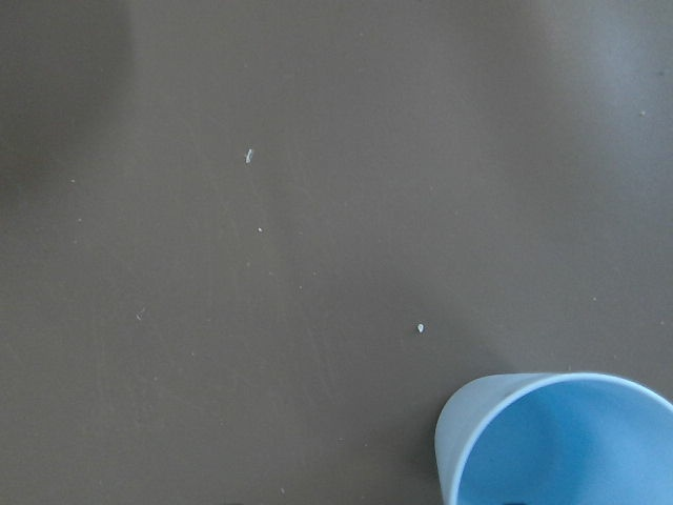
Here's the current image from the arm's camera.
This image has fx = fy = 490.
From the look of it, pixel (611, 247) is 22.9 centimetres from the camera.
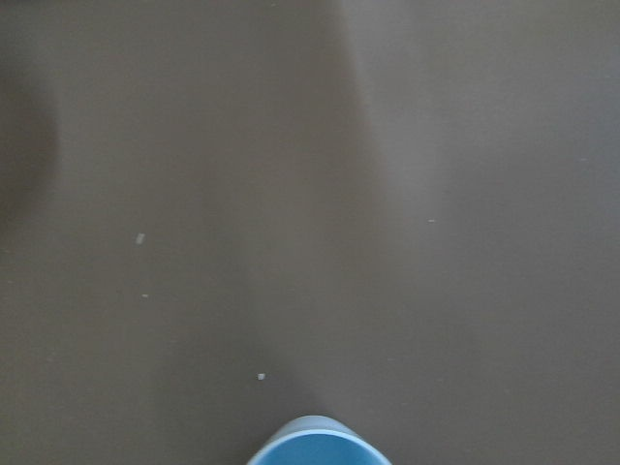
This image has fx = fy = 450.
From the look of it, pixel (397, 99) is 31.9 centimetres from the camera.
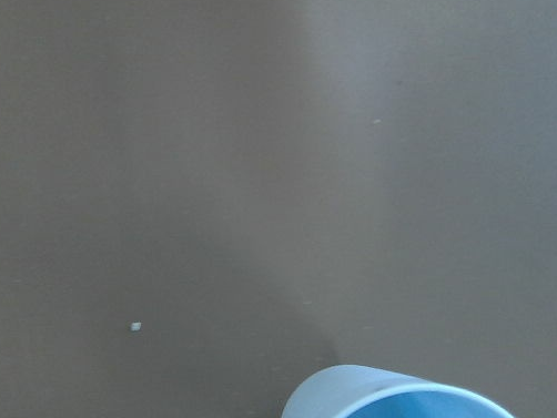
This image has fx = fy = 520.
From the look of it, pixel (209, 335) is 25.2 centimetres from the camera.
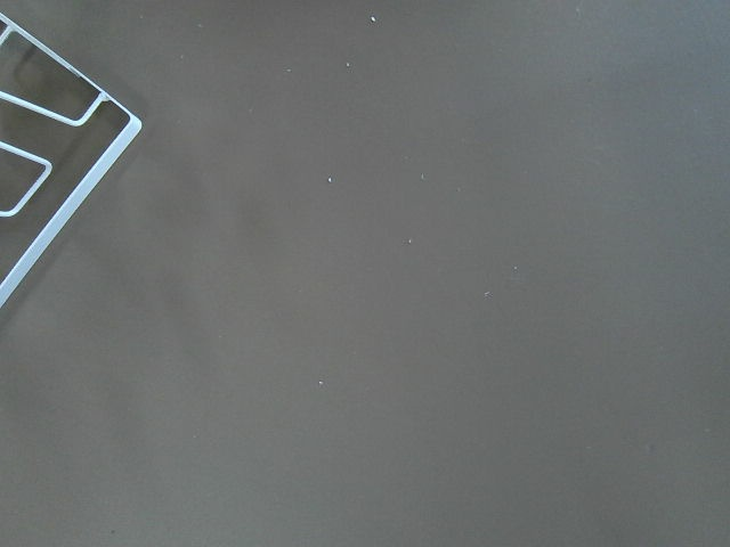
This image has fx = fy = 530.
From the look of it, pixel (658, 320) is 34.2 centimetres from the camera.
